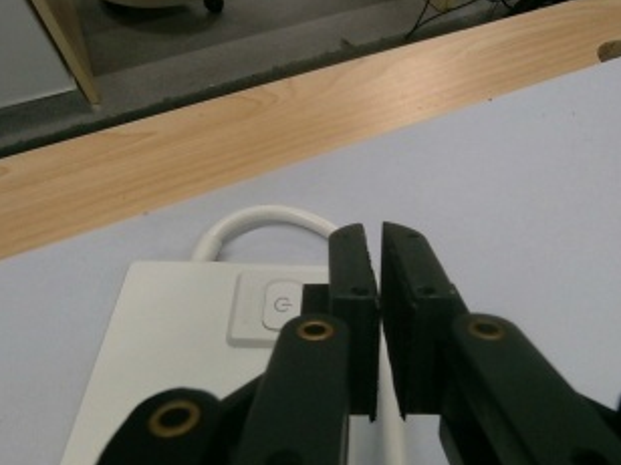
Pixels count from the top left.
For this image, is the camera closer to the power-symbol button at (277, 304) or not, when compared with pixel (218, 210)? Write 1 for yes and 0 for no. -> 1
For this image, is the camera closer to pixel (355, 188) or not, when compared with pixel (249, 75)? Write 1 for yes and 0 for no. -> 1
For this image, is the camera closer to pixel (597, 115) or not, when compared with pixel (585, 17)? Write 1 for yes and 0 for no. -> 1
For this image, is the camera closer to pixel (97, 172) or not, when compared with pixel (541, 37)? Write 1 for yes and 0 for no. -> 1
